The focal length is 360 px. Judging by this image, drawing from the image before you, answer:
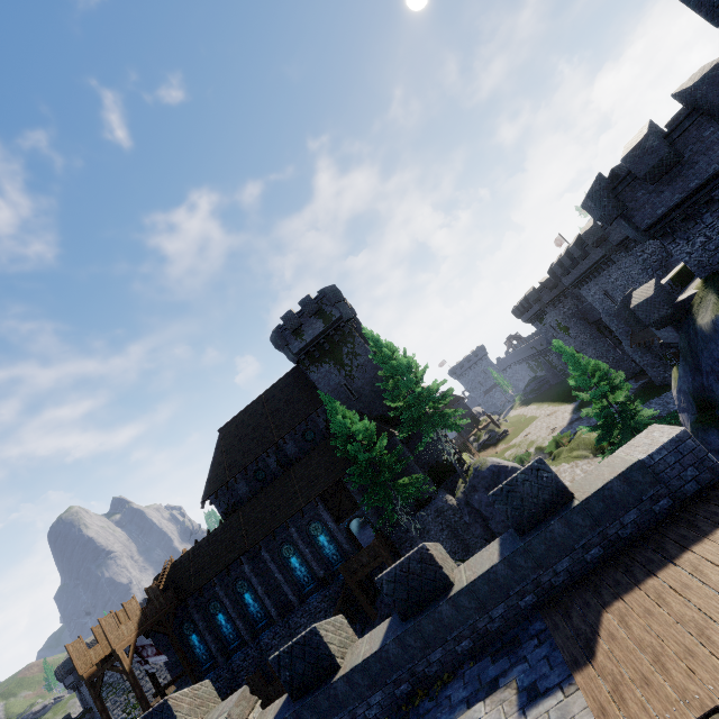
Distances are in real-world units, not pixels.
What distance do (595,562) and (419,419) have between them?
765 inches

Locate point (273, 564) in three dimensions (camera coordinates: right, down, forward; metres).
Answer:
(-6.90, 16.45, 28.84)

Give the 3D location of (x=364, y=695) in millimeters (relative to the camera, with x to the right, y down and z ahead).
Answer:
(101, 6694, 7152)

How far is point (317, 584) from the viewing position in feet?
92.7

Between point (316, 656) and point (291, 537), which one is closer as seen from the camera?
point (316, 656)

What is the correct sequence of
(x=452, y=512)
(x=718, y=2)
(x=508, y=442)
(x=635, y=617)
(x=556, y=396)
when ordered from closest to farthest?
(x=635, y=617) → (x=718, y=2) → (x=452, y=512) → (x=508, y=442) → (x=556, y=396)

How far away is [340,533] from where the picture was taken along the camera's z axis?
2814 centimetres

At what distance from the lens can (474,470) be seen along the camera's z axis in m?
24.9

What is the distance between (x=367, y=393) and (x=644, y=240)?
21687 mm

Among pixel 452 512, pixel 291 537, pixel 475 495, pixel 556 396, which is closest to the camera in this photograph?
pixel 475 495

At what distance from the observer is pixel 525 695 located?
5.38 meters

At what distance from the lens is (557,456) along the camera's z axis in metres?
33.7

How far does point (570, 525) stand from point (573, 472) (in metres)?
26.7

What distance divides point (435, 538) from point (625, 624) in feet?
76.5

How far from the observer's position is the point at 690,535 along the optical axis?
5797 mm

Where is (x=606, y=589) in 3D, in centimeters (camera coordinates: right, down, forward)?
(413, 384, 602)

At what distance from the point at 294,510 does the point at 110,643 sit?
45.6 feet

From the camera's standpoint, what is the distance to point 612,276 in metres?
35.3

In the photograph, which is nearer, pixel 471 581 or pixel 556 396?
pixel 471 581

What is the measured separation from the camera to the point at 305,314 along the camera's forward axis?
33750mm

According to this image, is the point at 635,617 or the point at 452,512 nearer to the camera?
the point at 635,617

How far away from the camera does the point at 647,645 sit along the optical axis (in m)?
4.73

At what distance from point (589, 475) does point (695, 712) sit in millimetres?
4092
